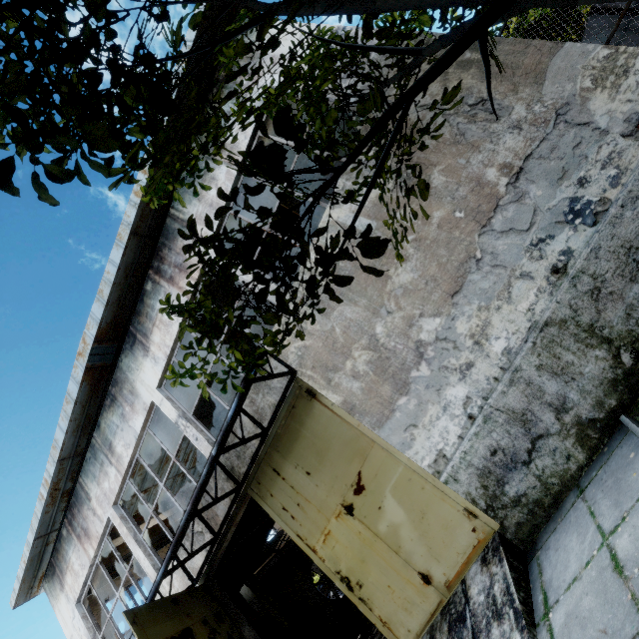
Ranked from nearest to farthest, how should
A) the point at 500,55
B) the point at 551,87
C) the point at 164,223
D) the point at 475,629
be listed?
the point at 475,629 < the point at 551,87 < the point at 500,55 < the point at 164,223

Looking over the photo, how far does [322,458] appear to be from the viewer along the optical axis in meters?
6.03

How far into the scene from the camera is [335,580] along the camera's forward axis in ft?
19.1

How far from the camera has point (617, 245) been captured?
4.11 meters

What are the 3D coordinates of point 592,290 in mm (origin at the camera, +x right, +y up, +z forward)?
(3599, 388, 4211)

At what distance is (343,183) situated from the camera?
19.7 ft

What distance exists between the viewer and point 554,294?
4406 mm

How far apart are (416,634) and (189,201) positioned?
9.87 meters

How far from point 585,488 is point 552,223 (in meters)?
3.47

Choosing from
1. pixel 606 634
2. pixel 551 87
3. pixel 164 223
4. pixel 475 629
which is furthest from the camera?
pixel 164 223

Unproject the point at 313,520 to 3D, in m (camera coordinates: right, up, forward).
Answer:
(-0.12, -3.83, 6.09)

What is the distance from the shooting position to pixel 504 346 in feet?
15.3

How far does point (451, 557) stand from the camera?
491 cm

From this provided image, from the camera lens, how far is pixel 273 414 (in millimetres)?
6551

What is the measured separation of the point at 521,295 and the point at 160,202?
5136 mm

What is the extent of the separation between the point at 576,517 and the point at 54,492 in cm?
1324

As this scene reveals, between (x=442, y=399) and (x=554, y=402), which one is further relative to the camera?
(x=442, y=399)

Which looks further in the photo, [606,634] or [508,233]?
[508,233]

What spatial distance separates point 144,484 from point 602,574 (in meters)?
14.9

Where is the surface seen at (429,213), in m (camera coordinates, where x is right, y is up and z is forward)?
(1.81, 1.74, 5.24)

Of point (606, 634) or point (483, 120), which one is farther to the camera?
point (483, 120)

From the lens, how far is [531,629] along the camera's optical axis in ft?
10.8

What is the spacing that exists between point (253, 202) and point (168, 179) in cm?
694
